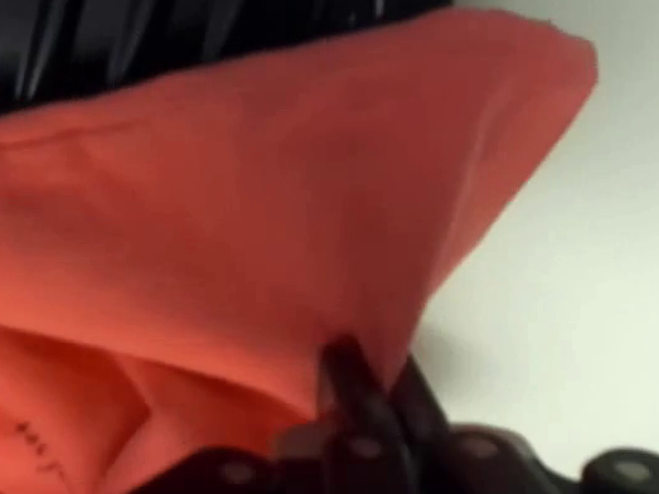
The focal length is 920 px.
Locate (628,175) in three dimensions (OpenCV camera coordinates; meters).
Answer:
(0.062, -0.015, 0.209)

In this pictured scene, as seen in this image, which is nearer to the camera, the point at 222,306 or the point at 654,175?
the point at 222,306

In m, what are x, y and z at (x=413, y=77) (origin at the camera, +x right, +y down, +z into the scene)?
(0.014, -0.029, 0.162)

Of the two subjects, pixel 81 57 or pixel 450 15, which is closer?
pixel 450 15

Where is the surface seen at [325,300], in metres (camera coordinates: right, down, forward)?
(-0.001, 0.010, 0.165)

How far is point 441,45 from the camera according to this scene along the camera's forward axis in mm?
161

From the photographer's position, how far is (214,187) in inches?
6.59

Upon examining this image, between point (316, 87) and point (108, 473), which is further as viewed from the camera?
point (108, 473)

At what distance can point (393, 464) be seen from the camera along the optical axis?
123 millimetres

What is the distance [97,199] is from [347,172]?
0.047 metres

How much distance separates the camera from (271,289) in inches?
6.60

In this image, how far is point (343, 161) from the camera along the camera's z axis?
0.164m

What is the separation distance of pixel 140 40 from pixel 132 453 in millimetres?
86

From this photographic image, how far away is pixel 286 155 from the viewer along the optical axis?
0.542ft

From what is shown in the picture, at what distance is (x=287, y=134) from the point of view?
165 millimetres

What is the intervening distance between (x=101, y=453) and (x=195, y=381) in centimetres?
3.5

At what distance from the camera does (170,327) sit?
169 millimetres

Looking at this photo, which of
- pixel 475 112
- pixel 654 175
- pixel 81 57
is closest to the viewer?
pixel 475 112

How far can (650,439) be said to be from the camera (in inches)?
9.39

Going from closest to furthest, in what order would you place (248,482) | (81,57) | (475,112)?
(248,482), (475,112), (81,57)

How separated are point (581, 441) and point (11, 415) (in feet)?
0.454

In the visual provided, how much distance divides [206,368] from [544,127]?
74 millimetres

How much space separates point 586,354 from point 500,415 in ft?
0.081
